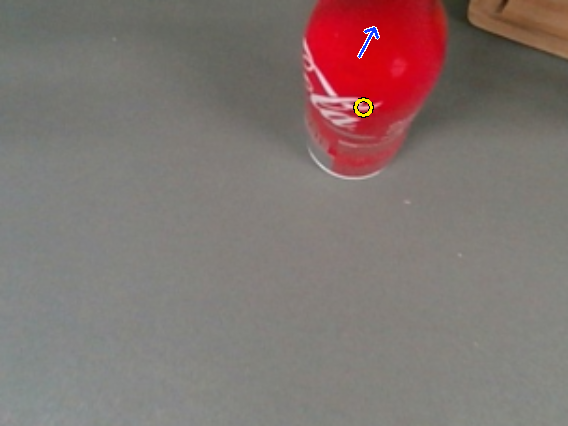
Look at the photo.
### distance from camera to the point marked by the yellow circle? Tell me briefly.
That's 21.0 centimetres.

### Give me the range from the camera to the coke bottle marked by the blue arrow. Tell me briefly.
Close to 18.2 centimetres.

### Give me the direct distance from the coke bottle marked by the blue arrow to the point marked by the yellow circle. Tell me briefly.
I'd say 3.5 centimetres.

